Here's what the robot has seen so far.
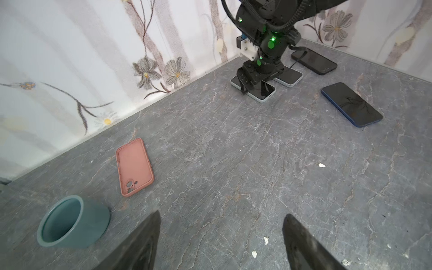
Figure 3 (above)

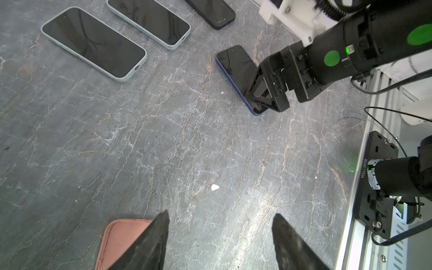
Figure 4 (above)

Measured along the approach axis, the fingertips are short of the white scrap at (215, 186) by 4.5 in.
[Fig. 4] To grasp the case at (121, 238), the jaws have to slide left.
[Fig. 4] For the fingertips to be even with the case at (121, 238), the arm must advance 2.2 in.
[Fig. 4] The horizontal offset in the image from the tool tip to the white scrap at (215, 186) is 0.3 in to the left.
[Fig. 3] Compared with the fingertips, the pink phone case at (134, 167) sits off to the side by 8.6 in to the left.
